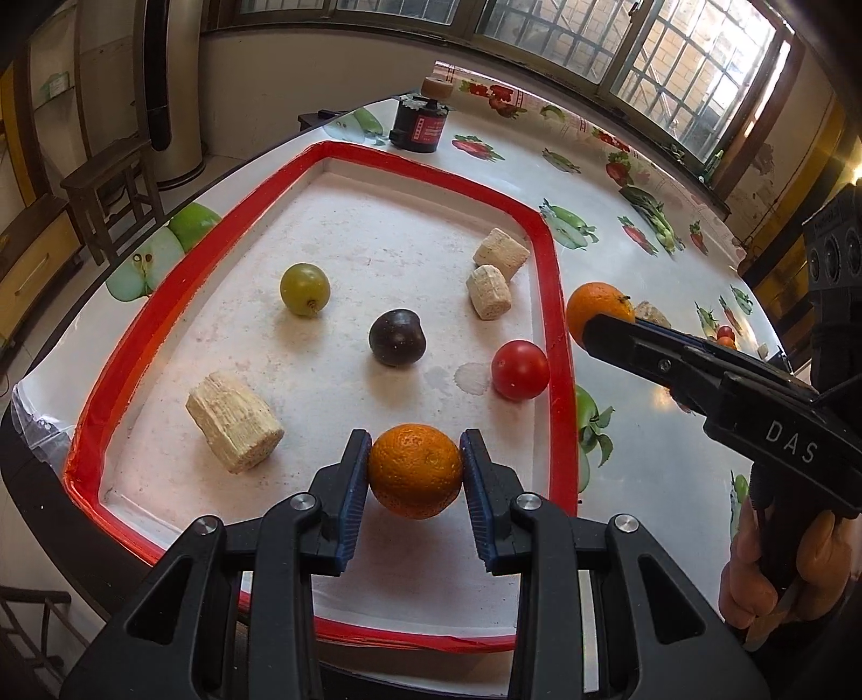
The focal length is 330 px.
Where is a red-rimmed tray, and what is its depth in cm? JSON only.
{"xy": [181, 297], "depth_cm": 13.4}
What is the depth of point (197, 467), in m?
0.112
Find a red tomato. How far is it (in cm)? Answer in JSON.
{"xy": [519, 365], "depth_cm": 15.9}
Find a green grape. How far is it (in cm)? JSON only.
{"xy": [303, 287], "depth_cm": 15.3}
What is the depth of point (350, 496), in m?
0.083
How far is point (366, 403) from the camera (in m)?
0.153
